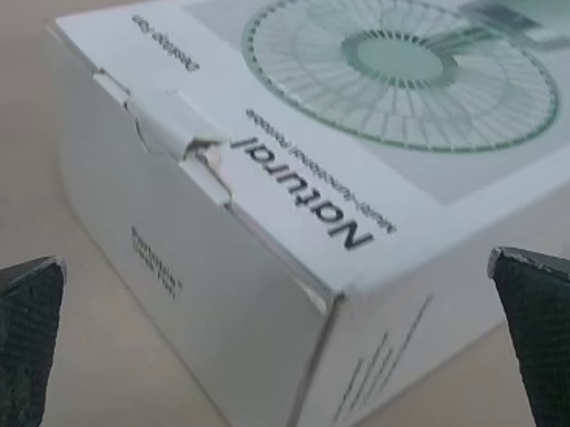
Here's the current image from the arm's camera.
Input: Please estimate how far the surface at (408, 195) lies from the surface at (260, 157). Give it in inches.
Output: 1.6 inches
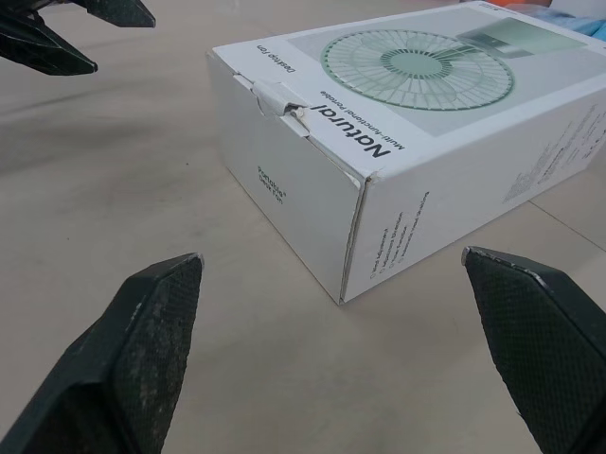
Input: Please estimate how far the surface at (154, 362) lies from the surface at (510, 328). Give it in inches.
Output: 2.9 inches
